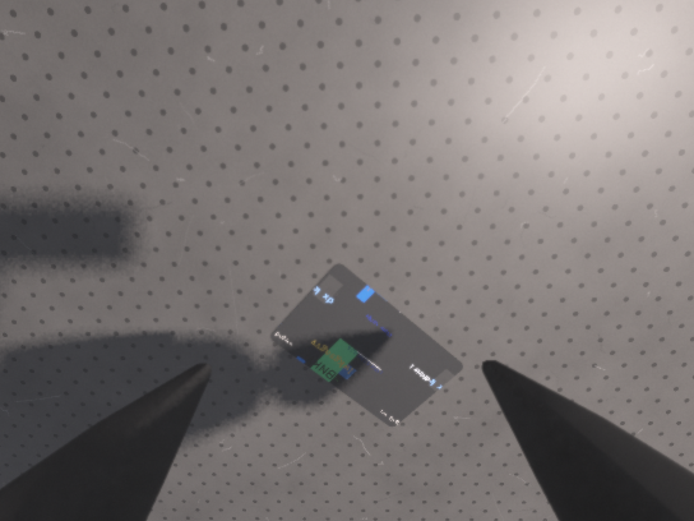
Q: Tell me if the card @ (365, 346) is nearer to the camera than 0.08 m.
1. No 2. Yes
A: 1
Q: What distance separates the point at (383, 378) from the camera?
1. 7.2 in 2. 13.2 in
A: 1
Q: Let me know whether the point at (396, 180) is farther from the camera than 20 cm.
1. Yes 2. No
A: 2
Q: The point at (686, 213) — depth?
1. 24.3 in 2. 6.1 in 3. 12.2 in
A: 2
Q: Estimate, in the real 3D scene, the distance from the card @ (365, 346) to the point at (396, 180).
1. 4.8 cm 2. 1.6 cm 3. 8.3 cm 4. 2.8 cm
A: 3
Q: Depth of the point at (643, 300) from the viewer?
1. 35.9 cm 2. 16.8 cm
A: 2
